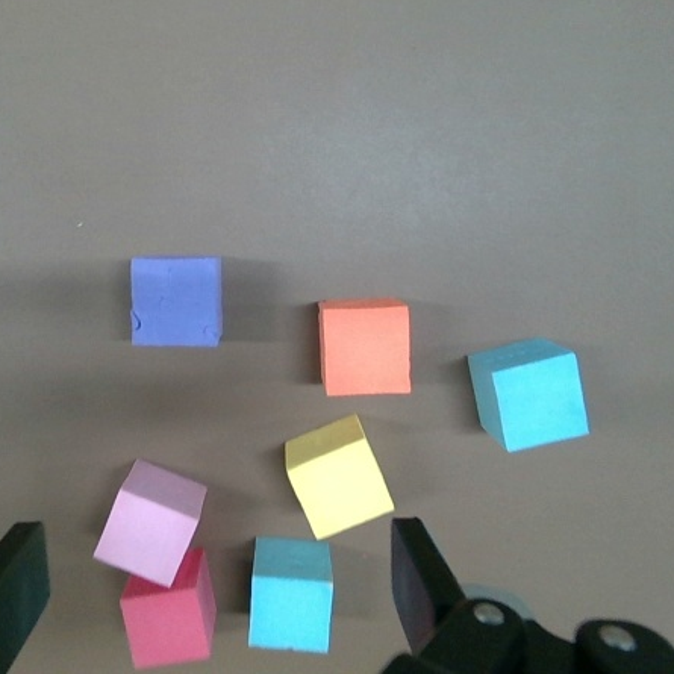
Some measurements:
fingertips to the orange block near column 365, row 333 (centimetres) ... 8.6 to the right / 1.7 up / 24.2 forward
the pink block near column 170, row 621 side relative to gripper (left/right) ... left
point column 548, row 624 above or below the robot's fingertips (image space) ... below
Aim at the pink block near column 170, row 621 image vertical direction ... down
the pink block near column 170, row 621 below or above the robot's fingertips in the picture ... below
